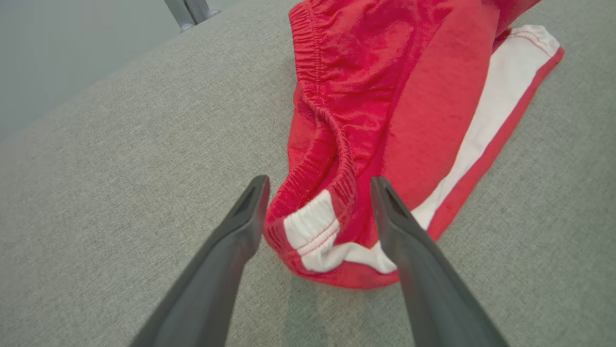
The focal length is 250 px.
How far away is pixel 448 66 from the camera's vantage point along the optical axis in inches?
5.96

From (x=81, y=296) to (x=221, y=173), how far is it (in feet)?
0.377

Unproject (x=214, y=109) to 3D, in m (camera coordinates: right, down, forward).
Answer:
(-0.078, -0.053, 0.209)

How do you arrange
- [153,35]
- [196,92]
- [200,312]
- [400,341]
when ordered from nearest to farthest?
[200,312] < [400,341] < [196,92] < [153,35]

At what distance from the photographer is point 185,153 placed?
0.629ft

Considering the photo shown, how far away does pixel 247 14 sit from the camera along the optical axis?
280 mm

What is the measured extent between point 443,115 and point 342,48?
7.7 centimetres

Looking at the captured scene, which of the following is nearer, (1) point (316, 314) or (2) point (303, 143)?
(1) point (316, 314)

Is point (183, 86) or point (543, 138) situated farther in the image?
point (183, 86)

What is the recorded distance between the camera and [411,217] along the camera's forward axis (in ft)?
0.266

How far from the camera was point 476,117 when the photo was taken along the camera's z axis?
17.3 centimetres

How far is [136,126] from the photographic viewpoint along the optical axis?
213 millimetres

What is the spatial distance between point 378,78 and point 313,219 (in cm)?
11.8

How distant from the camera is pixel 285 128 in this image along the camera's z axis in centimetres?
19.0

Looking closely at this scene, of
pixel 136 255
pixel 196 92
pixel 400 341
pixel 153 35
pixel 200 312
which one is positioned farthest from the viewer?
pixel 153 35

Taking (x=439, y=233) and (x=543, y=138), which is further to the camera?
(x=543, y=138)

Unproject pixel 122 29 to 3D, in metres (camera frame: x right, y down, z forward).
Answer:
(-0.353, -0.274, 0.462)

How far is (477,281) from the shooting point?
0.453 feet

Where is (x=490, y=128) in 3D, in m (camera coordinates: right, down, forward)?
(0.126, -0.031, 0.167)

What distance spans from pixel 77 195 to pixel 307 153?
18.3 centimetres

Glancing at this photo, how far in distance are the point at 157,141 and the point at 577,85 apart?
0.342m

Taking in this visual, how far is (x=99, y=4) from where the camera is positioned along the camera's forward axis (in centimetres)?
41.7

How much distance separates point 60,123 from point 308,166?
0.267 m
